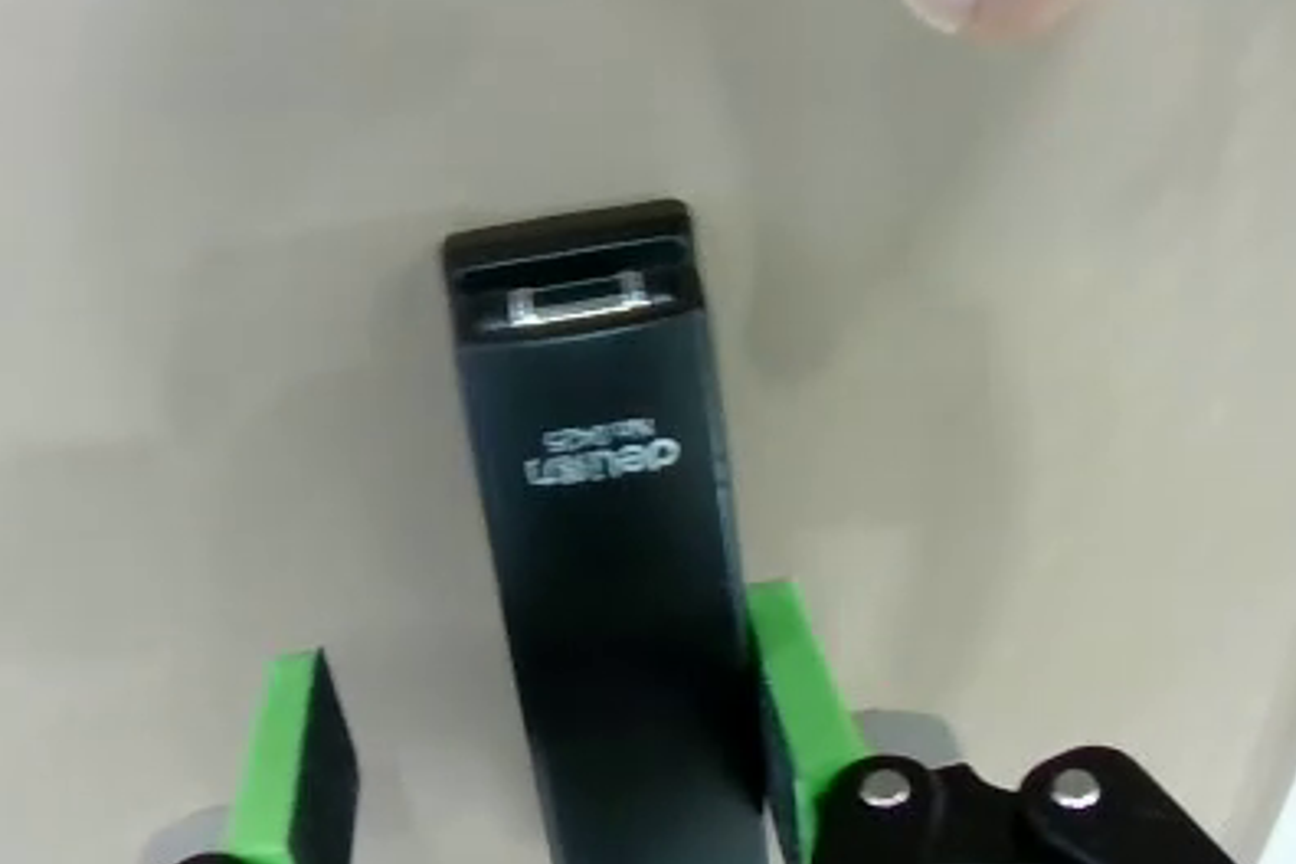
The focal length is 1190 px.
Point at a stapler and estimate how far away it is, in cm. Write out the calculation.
Location: (603, 620)
Endpoints: (511, 653), (748, 619)
Size in the image = sqrt((748 - 511)**2 + (653 - 619)**2) = 239 px
Physical size ~ 2.8 cm
Depth = focal length * physical size / size in the image = 1190 * 2.8 / 239 = 13.9 cm
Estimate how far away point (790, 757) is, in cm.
11.3
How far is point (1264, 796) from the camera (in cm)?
22.0
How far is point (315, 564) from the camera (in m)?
0.162
